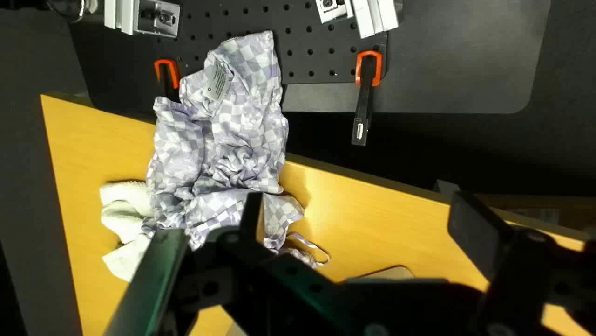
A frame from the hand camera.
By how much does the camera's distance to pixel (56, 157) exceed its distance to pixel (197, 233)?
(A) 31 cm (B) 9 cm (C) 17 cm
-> (C) 17 cm
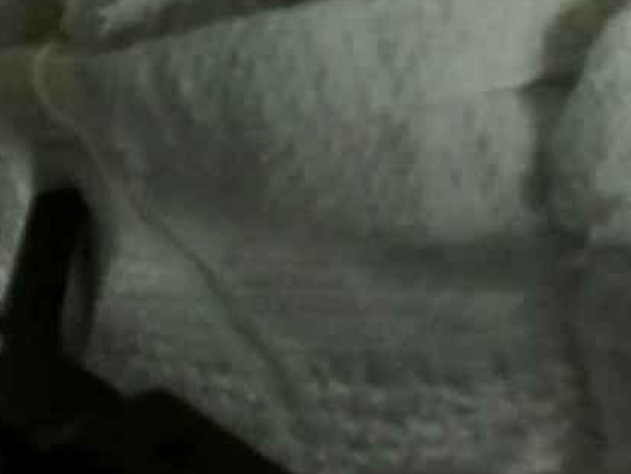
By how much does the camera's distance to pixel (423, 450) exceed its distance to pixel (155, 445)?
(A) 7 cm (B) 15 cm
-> (A) 7 cm
